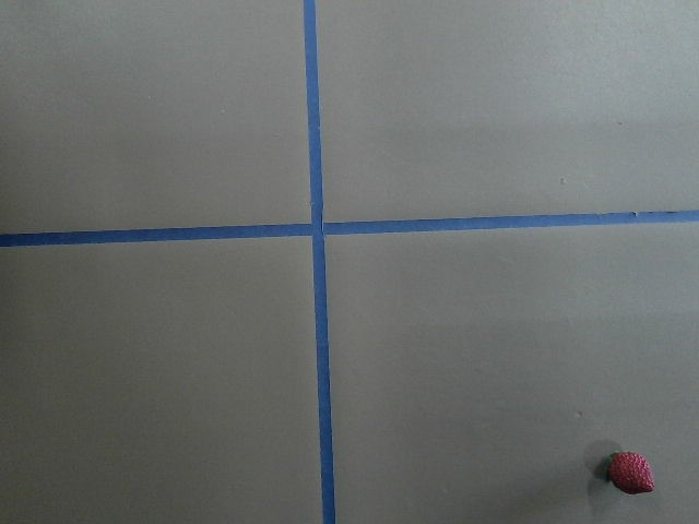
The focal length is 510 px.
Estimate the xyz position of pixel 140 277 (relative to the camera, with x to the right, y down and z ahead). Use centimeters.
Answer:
(-16.7, 1.0, 40.5)

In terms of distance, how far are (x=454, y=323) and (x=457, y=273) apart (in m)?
0.041

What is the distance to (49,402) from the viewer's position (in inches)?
15.59

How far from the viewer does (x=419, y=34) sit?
0.425m

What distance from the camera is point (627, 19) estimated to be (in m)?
0.434

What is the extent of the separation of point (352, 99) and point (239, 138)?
0.098 m

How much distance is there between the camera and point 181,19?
41.8 centimetres

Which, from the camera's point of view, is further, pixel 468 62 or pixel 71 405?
pixel 468 62

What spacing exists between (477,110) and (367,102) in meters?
0.092

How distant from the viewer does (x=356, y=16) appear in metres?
0.424

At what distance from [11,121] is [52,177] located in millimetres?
57

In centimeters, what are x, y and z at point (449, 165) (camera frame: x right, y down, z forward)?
(8.2, -8.3, 42.0)

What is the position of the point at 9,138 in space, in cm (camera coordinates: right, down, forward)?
(-27.4, -10.2, 40.7)

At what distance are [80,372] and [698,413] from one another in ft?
1.641

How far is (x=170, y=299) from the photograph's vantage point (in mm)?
405

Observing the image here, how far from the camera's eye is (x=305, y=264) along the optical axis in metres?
0.410

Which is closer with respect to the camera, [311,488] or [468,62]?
[311,488]

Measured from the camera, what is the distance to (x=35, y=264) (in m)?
0.402

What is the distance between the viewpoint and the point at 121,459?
395mm

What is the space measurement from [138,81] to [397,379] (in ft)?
1.051
